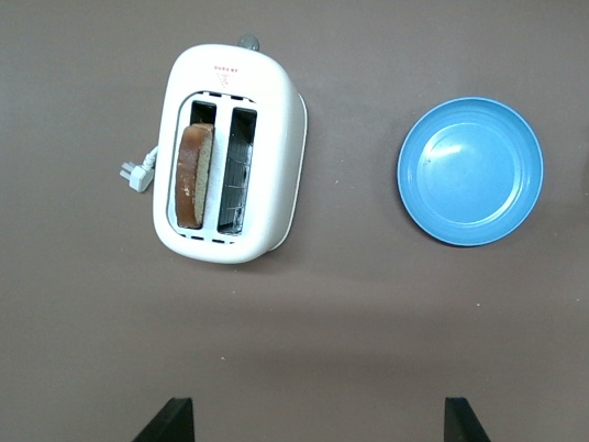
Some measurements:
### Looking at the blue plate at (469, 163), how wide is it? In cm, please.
~19.6 cm.

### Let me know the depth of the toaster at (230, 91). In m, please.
~0.425 m.

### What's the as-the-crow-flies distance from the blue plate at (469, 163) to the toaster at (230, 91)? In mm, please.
~332 mm.

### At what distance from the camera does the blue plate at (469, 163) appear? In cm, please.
~58.8 cm.

